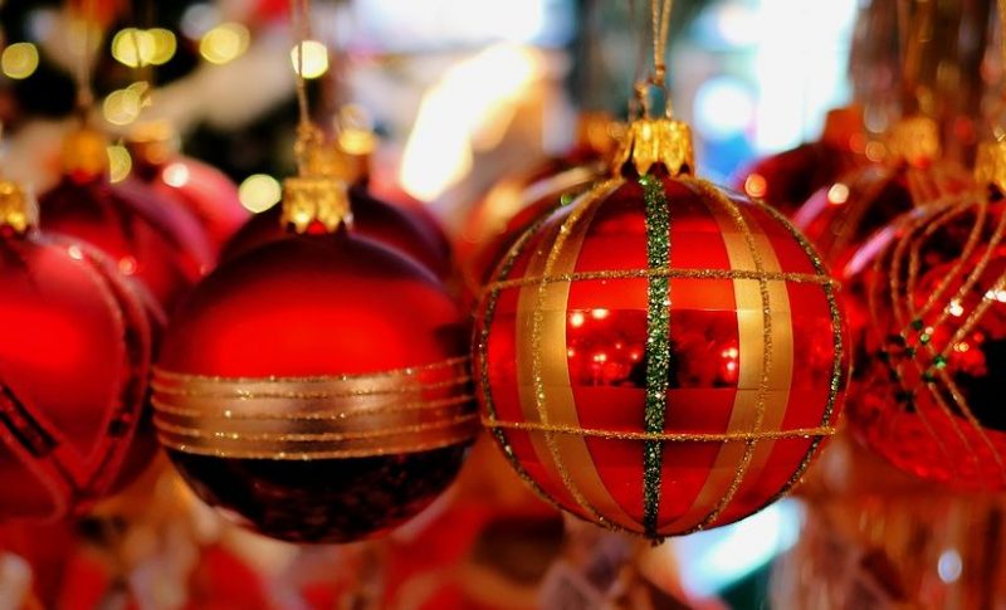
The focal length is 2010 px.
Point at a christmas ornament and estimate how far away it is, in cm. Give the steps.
Location: (659, 350)
Endpoints: (648, 112), (667, 535)
Size in the image = √((667 − 648)² + (535 − 112)²) = 423 px
Real size ≈ 9.0 cm
Depth = focal length × real size ÷ size in the image = 2010 × 9.0 ÷ 423 = 42.8 cm
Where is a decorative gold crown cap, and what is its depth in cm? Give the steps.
Location: (657, 146)
Endpoints: (619, 150), (690, 146)
Size in the image = √((690 − 619)² + (150 − 146)²) = 71 px
Real size ≈ 1.6 cm
Depth = focal length × real size ÷ size in the image = 2010 × 1.6 ÷ 71 = 45.3 cm
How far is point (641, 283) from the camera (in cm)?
41.9
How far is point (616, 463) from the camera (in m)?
0.424
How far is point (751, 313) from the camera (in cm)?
41.9
